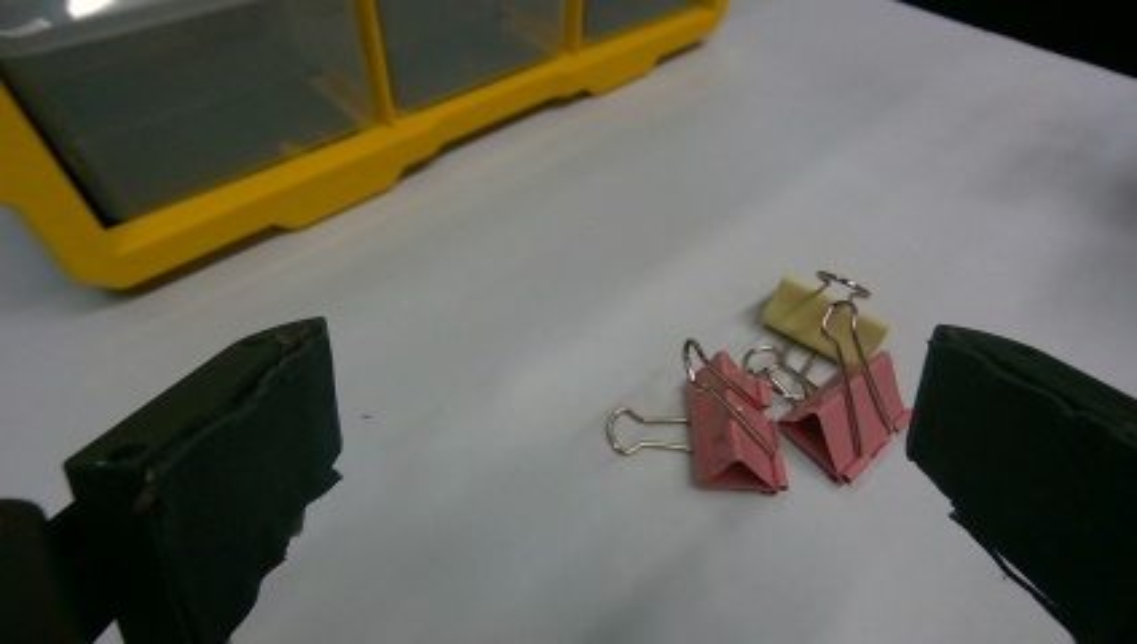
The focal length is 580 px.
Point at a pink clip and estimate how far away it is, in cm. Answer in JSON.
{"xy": [838, 425], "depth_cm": 18.6}
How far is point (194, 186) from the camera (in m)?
0.22
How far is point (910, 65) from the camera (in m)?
0.40
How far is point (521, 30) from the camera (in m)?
0.29
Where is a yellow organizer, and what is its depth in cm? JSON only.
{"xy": [156, 167], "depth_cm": 20.8}
